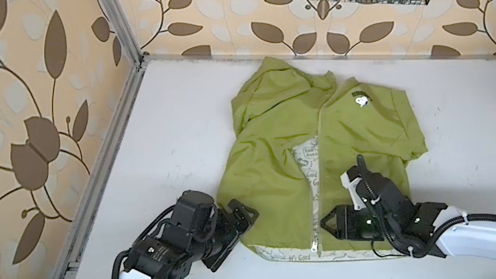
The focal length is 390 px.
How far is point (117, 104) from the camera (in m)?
1.18
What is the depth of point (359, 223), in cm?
75.7
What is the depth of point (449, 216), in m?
0.62
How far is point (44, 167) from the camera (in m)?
0.85
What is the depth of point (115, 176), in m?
0.99
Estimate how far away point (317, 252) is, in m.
0.86
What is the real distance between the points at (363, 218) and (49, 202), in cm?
68.4
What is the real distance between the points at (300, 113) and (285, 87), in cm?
10.7
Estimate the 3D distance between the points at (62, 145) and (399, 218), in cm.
76.2
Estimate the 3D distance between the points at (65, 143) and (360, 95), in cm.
71.7
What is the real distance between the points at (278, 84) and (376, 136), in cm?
30.7
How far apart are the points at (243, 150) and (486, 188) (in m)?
0.61
